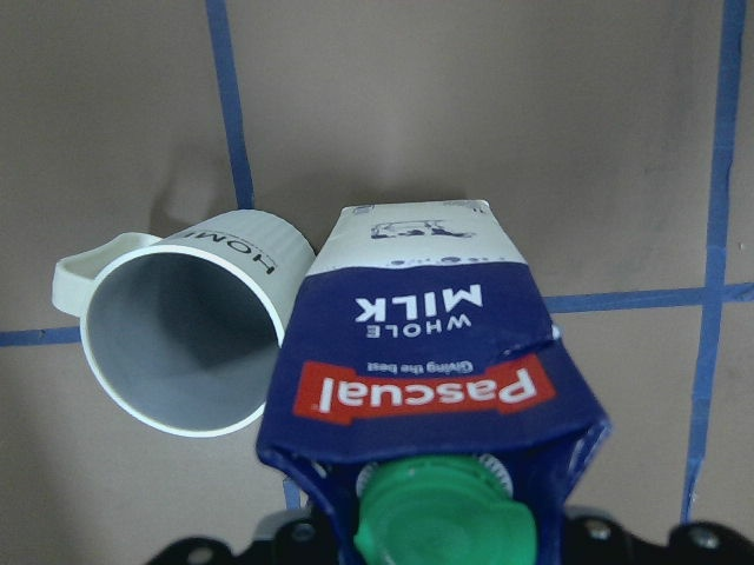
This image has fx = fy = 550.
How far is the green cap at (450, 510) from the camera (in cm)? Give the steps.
Real size: about 3.3 cm
Edges: (359, 510), (529, 510)
Size in pixels = 529 - 359 = 170 px
Depth = focal length * real size / size in pixels = 550 * 3.3 / 170 = 10.7 cm
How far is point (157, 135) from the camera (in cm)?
28.7
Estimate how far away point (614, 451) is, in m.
0.322
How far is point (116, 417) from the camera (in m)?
0.343
